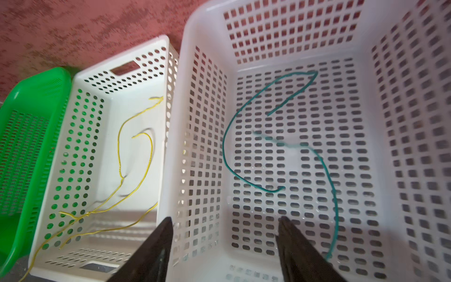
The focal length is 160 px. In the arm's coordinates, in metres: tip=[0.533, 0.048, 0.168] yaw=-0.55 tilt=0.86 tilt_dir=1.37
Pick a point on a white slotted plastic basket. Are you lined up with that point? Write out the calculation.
White slotted plastic basket: at (292, 29)
Going straight down, the gripper lands at: (260, 210)
Gap right in the picture: about 0.067 m
Gap up in the picture: about 0.223 m
Picture right, in the arm's axes = (cos(yaw), sin(yaw)) = (cos(-0.55), sin(-0.55)) = (0.853, -0.523)
Picture up, in the arm's axes = (-sin(yaw), cos(yaw)) = (0.523, 0.853)
Move = gap right * picture right + gap up * picture up = 0.067 * (0.853, -0.523) + 0.223 * (0.523, 0.853) = (0.174, 0.155) m
Goal = tip + move = (0.533, 0.048) + (0.174, 0.155) = (0.707, 0.203) m
Distance to move = sqrt(0.174^2 + 0.155^2) = 0.233 m
Lined up (within 0.02 m)? 0.233 >= 0.02, so no
